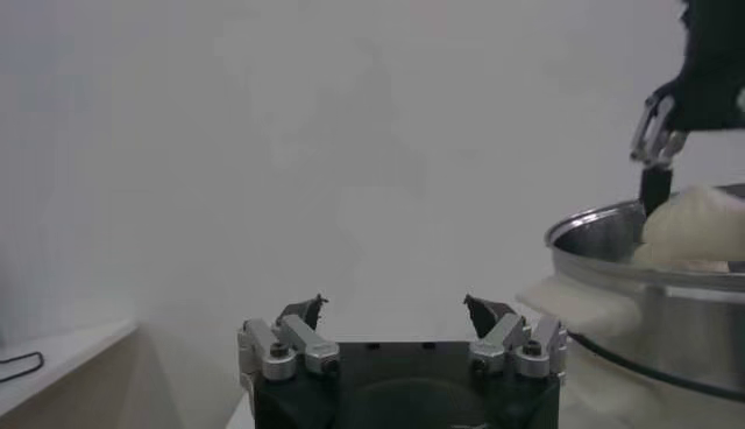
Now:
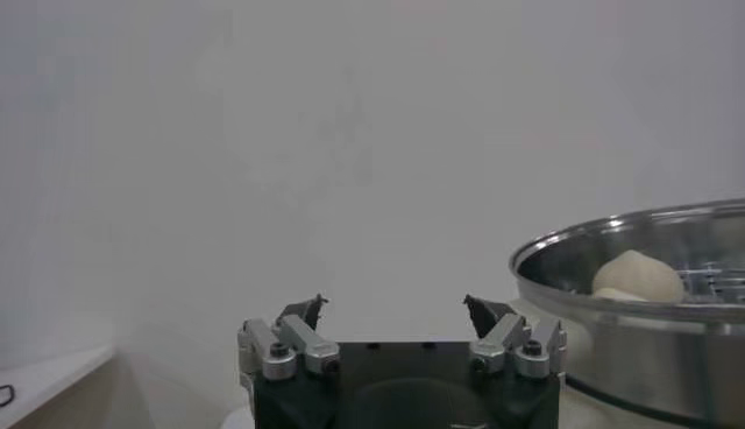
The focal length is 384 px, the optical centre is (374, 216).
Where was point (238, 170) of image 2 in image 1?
[260, 148]
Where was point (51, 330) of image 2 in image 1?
[76, 302]
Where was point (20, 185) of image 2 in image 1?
[47, 159]
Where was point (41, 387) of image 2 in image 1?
[68, 355]
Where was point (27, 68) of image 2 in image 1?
[54, 41]
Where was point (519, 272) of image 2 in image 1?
[556, 245]
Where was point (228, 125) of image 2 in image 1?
[251, 101]
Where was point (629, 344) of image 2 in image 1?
[677, 316]
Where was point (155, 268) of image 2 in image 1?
[176, 244]
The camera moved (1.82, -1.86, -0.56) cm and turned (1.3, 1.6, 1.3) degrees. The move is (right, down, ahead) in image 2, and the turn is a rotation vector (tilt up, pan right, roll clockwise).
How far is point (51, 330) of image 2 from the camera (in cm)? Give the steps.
Match in image 1: (76, 302)
Lens distortion: small
Without the rotation = (76, 302) rotated by (-1.3, -1.6, -1.3) degrees = (59, 320)
Shift in y = 320 − 330 = -10 px
Pixels from centre = 320 − 216 = 104 px
Depth = (focal length × move down − pixels from centre × move ahead) / shift = (384 × (-1.86) − 104 × (-0.56)) / (-10) = (-714.24 − (-58.24)) / (-10) = -656 / (-10) = 65.6 cm
